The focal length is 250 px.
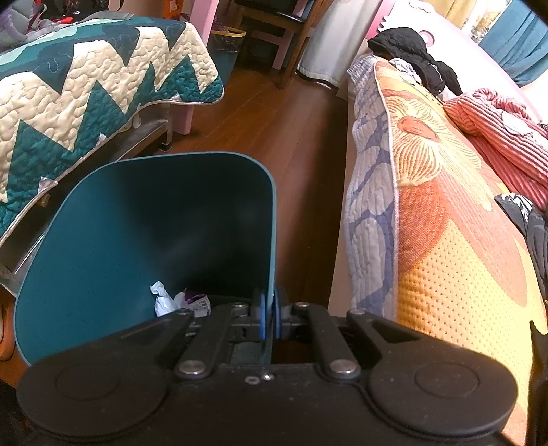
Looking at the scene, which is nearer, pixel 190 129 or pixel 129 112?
pixel 129 112

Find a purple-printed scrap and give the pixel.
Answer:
(197, 302)

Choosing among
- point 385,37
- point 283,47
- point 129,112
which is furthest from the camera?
point 283,47

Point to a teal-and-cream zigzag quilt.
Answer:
(86, 86)

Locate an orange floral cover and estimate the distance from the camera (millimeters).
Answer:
[445,213], 188 millimeters

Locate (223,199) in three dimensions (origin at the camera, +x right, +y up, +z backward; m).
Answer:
(-0.038, 0.030, -0.216)

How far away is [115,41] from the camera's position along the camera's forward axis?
0.259 metres

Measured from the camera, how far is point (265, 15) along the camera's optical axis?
3.024ft

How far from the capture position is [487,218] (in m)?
0.202

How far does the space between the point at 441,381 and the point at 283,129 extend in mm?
1002

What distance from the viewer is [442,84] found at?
90.6cm

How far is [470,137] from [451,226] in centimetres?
49.6

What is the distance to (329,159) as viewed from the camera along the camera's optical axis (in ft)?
2.979

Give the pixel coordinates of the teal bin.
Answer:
[144,233]

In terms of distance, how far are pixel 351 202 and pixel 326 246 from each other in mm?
315

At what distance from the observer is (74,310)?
18.2cm

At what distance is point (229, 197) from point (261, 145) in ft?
2.201

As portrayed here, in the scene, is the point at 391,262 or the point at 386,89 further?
the point at 386,89

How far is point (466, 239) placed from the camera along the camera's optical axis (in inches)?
6.55

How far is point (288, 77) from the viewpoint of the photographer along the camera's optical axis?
3.891 ft

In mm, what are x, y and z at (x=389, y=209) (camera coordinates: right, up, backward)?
(128, 26, -247)
